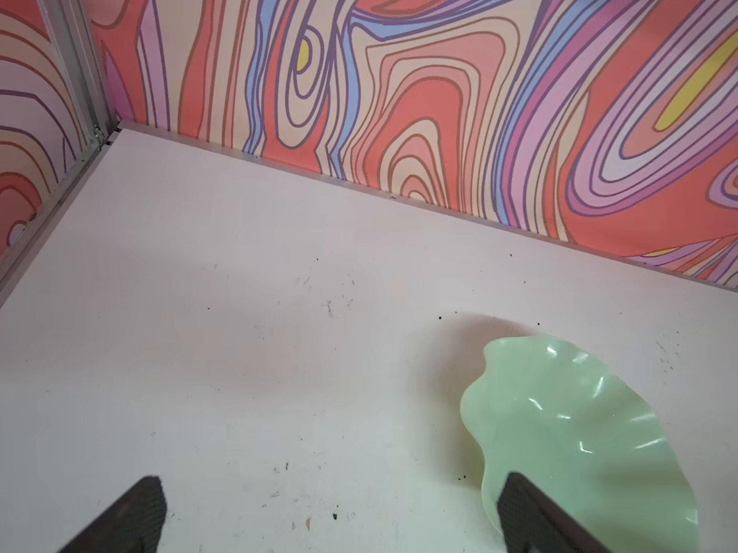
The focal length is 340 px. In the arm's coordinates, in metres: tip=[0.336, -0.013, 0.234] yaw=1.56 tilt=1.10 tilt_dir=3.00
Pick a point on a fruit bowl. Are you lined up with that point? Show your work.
Fruit bowl: pixel (557, 423)
Going straight down, the gripper lands at: (253, 544)
Gap right in the picture ≈ 0.324 m
Gap up in the picture ≈ 0.104 m
Picture right, in the arm's axes = (cos(yaw), sin(yaw)) = (cos(1.56), sin(1.56)) = (0.011, 1.000)
Picture up, in the arm's axes = (-sin(yaw), cos(yaw)) = (-1.000, 0.011)
Move = gap right × picture right + gap up × picture up = 0.324 × (0.011, 1.000) + 0.104 × (-1.000, 0.011) = (-0.100, 0.325) m
Goal = tip + move = (0.336, -0.013) + (-0.100, 0.325) = (0.236, 0.312) m
Length of the move = √((-0.100)² + 0.325²) = 0.340 m
Lined up (within 0.02 m)? 0.340 ≥ 0.02, so no
